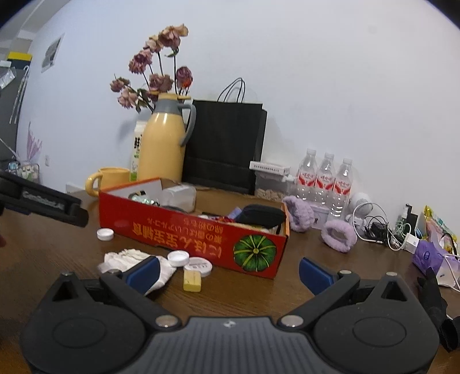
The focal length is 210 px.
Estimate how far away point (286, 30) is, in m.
0.579
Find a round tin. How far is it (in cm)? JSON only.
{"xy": [198, 266], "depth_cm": 28.2}
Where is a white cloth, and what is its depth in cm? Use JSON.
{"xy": [126, 257], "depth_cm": 23.2}
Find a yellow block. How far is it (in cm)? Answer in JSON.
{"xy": [192, 281], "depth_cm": 24.2}
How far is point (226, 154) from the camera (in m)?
0.646
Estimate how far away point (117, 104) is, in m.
0.875
